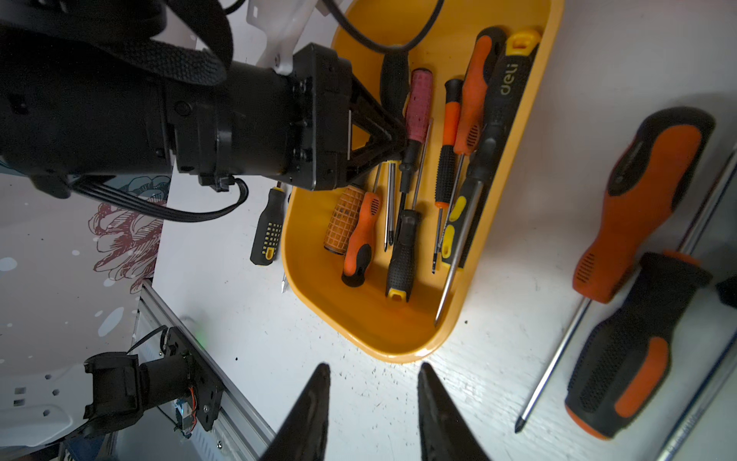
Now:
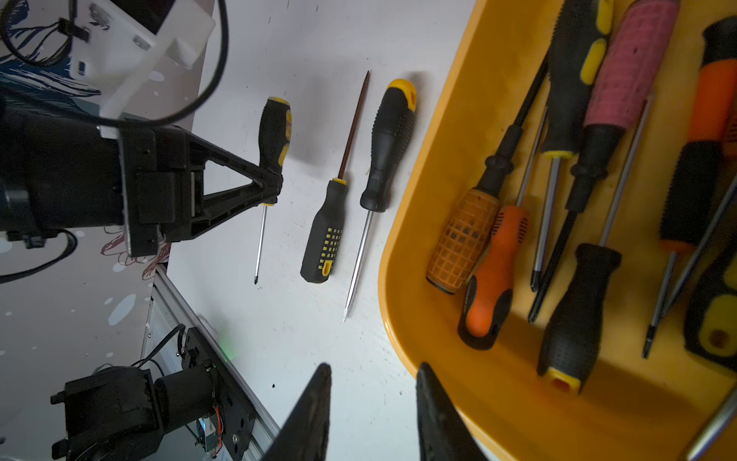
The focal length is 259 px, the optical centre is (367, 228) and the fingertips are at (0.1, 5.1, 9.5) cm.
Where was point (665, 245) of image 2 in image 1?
[437, 205]
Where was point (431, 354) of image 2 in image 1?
[319, 291]
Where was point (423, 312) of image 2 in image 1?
[317, 265]
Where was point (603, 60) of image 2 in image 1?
[408, 104]
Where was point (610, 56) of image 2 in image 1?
[411, 102]
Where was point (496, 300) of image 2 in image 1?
[358, 250]
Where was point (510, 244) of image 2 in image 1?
[367, 215]
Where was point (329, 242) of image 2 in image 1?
[270, 233]
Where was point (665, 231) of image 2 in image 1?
[436, 197]
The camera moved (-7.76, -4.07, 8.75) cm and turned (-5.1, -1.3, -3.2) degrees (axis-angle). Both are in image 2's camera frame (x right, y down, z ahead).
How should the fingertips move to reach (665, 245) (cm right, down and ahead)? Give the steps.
Match in image 1: (437, 205)
Lens distortion: small
Corrected for the turn = (437, 205) rotated by (5.1, 1.3, 3.2) degrees = (446, 186)
Disparity in x = 446 - 665 = -219 px
Pixels from centre = 446 - 367 = 79 px
Depth = (focal length * move right - pixels from centre * move ahead) / disparity = (259 * (-7.76) - 79 * 8.75) / (-219) = (-2009.84 - 691.25) / (-219) = -2701.09 / (-219) = 12.3 cm
Right of the camera = (x - centre x) * depth / focal length = (665 - 367) * 12.3 / 259 = 14.2 cm
Down from the camera = (y - centre y) * depth / focal length = (245 - 228) * 12.3 / 259 = 0.8 cm
From the fingertips = (right, down, depth) - fingertips = (14.2, 0.8, 12.3) - (0.1, 5.1, 9.5) = (14.1, -4.3, 2.8) cm
Is that point where the fingertips would close? no
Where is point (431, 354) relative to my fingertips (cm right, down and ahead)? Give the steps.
Match in image 1: (319, 291)
Lens distortion: small
Corrected for the turn = (319, 291) rotated by (5.1, 1.3, 3.2) degrees = (323, 264)
Disparity in x = 323 - 431 = -108 px
Pixels from centre = 323 - 367 = -44 px
Depth = (focal length * move right - pixels from centre * move ahead) / disparity = (259 * (-7.76) - (-44) * 8.75) / (-108) = (-2009.84 - (-385)) / (-108) = -1624.84 / (-108) = 15.0 cm
Right of the camera ≈ 3.7 cm
Down from the camera ≈ 6.8 cm
From the fingertips = (right, down, depth) - fingertips = (3.7, 6.8, 15.0) - (0.1, 5.1, 9.5) = (3.6, 1.7, 5.5) cm
Is that point where the fingertips would close? no
